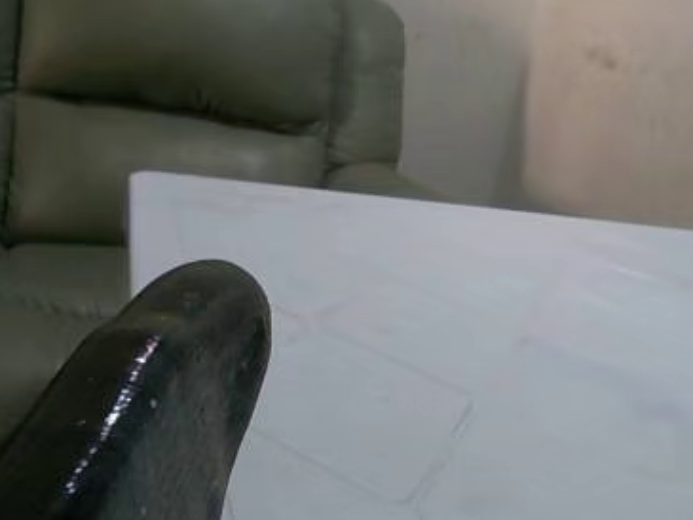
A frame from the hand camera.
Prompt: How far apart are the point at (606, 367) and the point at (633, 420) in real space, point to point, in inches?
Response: Somewhere around 2.7 in.

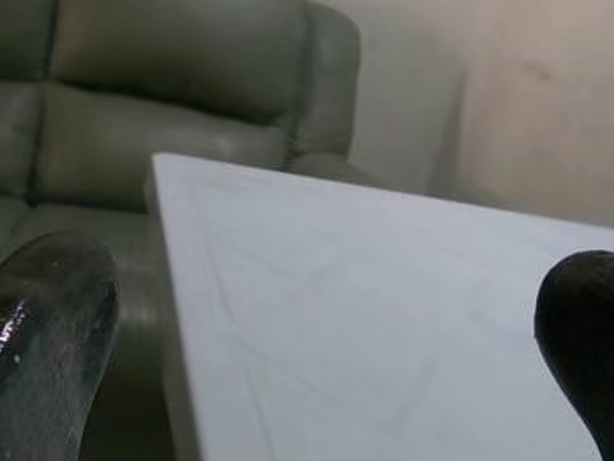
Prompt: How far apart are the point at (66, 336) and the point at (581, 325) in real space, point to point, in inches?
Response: Somewhere around 2.6 in.

